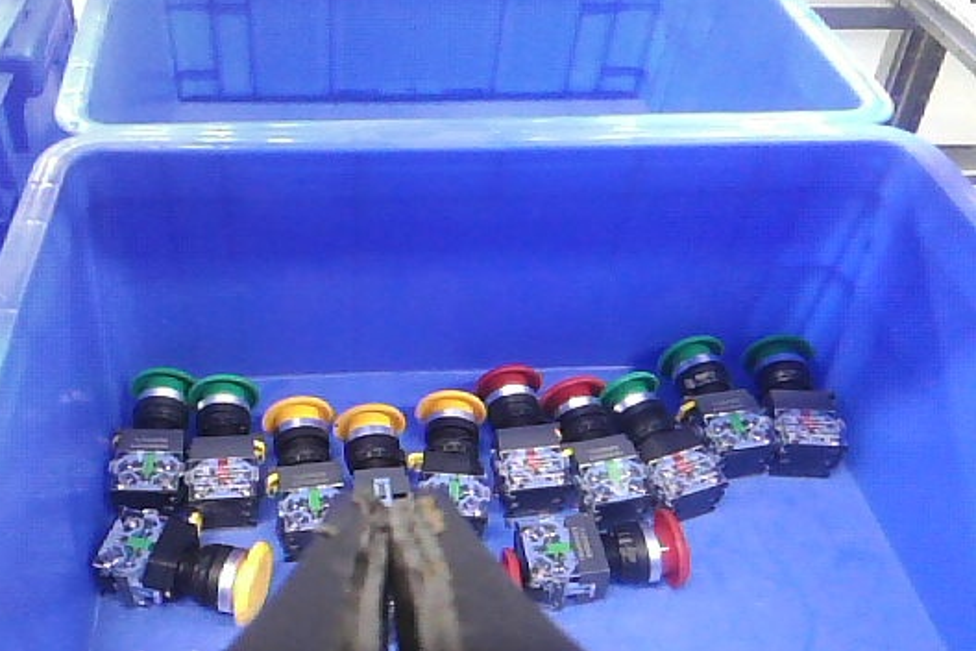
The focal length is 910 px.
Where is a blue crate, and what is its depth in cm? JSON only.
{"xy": [620, 34], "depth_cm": 72.2}
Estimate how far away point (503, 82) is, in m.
0.74
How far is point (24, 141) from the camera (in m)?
0.52
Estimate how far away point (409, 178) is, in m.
0.44
